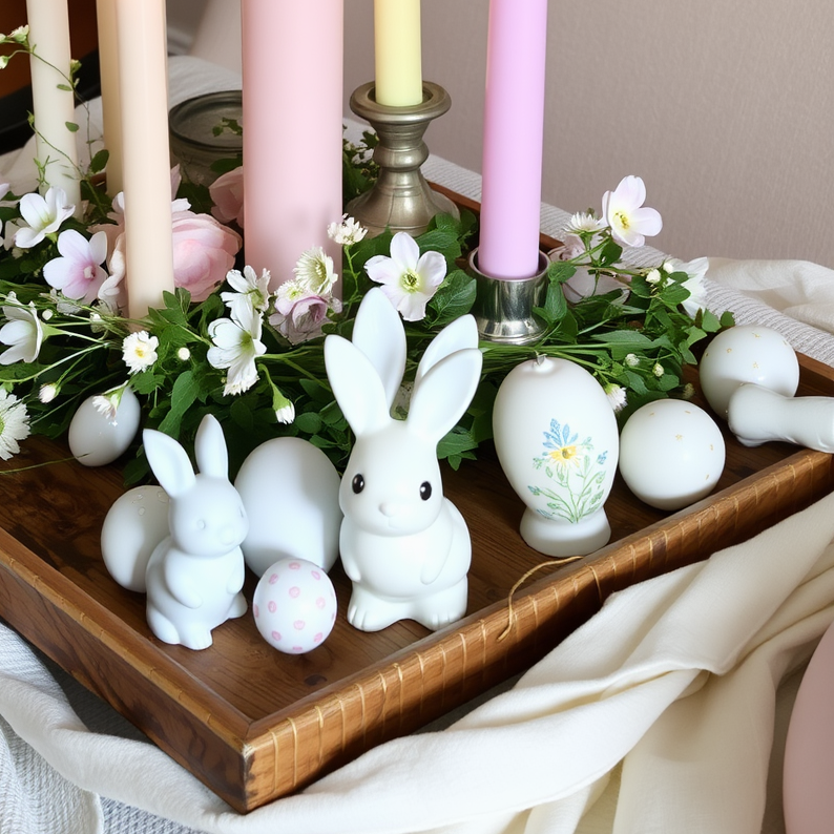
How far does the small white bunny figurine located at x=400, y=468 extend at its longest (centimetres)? 11.9 centimetres.
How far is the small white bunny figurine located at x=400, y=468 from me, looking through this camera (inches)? It's 34.5 inches away.
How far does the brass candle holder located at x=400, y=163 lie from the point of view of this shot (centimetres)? 104.9 centimetres or so.
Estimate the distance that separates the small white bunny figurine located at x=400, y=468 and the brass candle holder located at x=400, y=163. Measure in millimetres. Looks like 203 millimetres.
